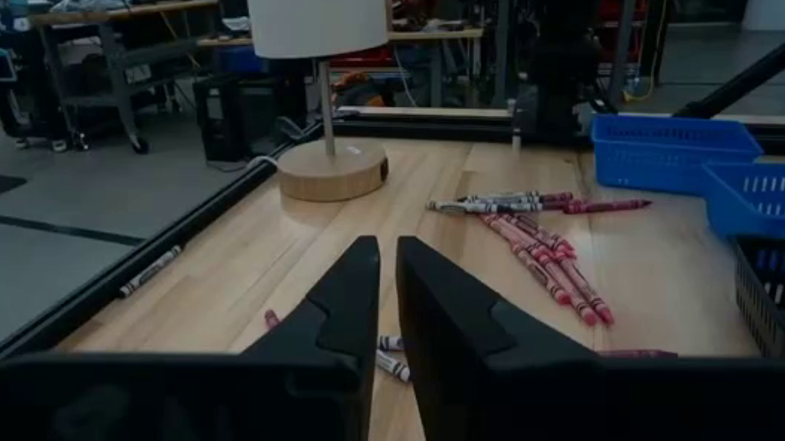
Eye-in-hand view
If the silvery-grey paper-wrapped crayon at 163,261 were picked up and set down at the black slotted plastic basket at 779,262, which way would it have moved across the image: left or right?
Right.

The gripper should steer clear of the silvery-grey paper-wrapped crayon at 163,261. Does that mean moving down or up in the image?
Up.

